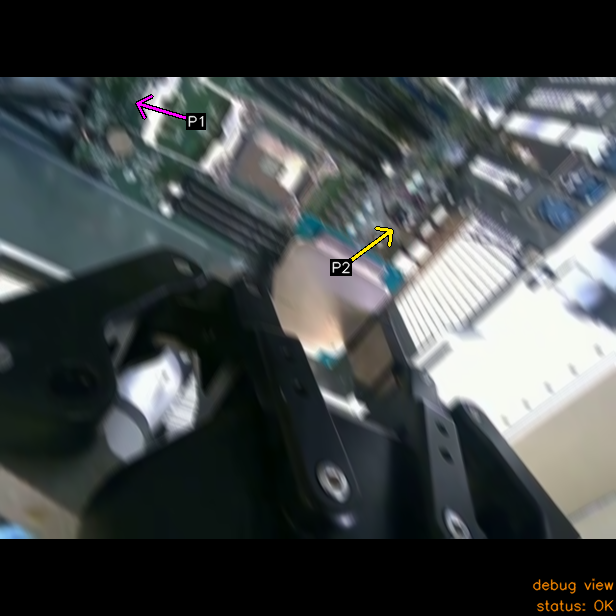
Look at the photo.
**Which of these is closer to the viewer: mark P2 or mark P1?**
Going with mark P1.

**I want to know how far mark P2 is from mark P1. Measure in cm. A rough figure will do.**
I'd say 24 cm.

